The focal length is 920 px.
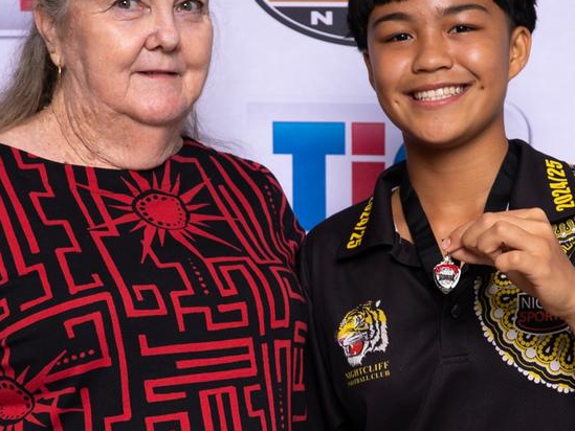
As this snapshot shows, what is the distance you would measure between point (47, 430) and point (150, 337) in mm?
134

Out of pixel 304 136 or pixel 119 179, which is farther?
pixel 304 136

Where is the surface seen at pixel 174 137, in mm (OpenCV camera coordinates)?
(-133, -92, 1105)

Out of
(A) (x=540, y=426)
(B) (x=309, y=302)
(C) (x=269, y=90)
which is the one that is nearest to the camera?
(A) (x=540, y=426)

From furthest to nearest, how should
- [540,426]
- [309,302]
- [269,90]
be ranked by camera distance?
1. [269,90]
2. [309,302]
3. [540,426]

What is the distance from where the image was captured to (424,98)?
0.99 m

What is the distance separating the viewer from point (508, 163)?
1.02m

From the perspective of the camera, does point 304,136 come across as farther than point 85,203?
Yes

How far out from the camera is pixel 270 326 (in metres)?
1.02

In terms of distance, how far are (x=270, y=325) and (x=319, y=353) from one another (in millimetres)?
100

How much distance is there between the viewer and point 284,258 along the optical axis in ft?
3.62

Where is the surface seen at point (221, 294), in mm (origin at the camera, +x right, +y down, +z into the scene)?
(-70, 84, 989)

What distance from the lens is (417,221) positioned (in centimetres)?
102

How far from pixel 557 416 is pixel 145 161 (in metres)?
0.53

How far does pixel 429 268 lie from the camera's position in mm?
980

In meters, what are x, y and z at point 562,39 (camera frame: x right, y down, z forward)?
(0.44, -0.28, 1.45)

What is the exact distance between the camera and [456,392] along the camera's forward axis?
0.94 metres

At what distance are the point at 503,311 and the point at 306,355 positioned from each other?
0.85 feet

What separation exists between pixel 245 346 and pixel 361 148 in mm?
602

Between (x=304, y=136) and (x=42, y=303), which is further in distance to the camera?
(x=304, y=136)

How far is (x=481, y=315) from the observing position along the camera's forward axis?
3.15ft

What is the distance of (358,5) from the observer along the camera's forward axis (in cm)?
106

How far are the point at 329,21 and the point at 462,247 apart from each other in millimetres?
774
